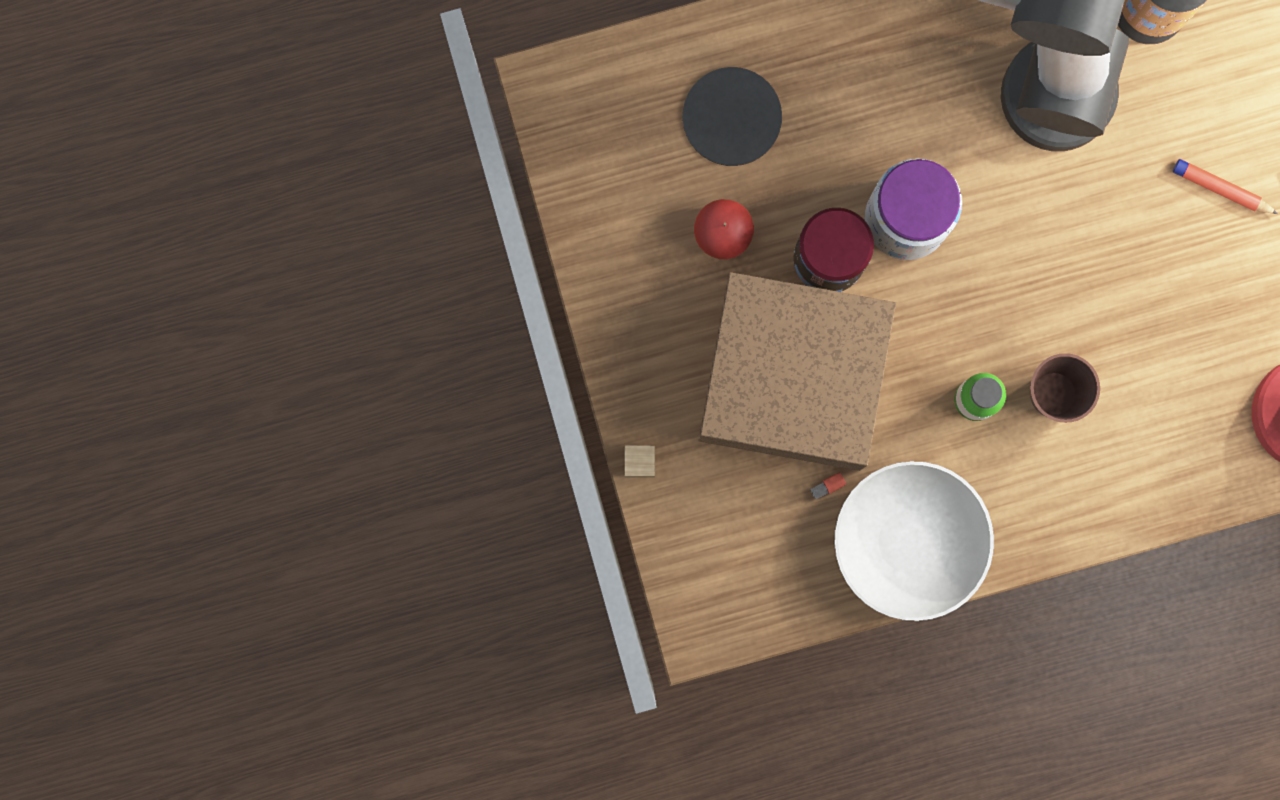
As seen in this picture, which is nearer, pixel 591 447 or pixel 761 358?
pixel 761 358

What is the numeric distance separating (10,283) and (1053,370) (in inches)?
54.27

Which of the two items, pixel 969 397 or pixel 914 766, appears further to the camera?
pixel 914 766

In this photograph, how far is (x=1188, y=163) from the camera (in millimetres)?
2774

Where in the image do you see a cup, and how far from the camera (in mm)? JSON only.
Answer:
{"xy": [1065, 388], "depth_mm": 2765}

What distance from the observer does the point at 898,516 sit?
2755mm

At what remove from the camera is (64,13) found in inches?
134.86

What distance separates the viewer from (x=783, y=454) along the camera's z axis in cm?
272.5

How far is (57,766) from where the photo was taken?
3.351 m

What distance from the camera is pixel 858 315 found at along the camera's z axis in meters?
2.676

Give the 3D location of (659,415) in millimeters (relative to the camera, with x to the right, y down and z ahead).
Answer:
(20, 16, 2767)

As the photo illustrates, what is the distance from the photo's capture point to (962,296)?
2.777 m

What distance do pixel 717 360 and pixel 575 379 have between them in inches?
28.85

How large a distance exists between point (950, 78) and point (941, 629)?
84.2 cm

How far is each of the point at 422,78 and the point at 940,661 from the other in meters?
0.980

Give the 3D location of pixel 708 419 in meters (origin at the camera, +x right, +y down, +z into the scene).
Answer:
(0.068, 0.019, 2.668)

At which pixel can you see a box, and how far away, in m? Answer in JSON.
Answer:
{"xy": [797, 372], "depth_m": 2.672}

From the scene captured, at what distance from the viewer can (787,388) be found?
2.671 meters
